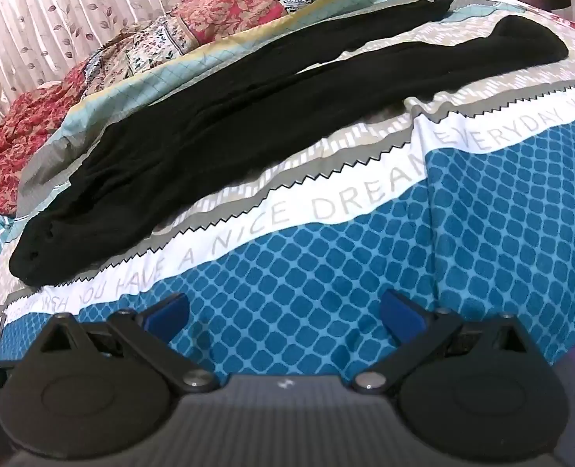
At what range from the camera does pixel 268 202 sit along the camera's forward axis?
21.2 cm

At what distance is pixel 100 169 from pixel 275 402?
1.576ft

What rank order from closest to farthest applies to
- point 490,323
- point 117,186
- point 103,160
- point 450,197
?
point 490,323, point 450,197, point 117,186, point 103,160

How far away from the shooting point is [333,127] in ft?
0.76

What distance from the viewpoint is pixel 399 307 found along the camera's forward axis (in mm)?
103

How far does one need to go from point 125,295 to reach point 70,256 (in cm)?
11.4

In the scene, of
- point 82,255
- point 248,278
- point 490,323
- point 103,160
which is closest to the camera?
point 490,323

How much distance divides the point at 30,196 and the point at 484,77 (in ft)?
3.32

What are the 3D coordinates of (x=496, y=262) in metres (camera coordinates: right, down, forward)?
(0.099, 0.015, 0.114)

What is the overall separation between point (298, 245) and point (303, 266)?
17mm

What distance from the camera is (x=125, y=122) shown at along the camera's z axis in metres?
0.47

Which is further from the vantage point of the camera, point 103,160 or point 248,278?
point 103,160

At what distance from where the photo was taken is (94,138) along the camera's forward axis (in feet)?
2.03

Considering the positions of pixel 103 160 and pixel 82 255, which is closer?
pixel 82 255

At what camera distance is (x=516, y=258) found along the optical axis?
0.11 m

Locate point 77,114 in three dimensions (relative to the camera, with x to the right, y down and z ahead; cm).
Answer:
(-56.4, -31.6, 59.2)

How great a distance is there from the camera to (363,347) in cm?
12.2

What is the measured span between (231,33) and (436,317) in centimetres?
71.8

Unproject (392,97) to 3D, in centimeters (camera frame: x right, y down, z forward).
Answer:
(9.0, -11.6, 21.9)

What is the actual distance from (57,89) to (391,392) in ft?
4.34

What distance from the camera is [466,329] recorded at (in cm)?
7.6

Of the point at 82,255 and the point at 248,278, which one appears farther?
the point at 82,255

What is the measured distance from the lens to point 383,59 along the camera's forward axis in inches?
10.35
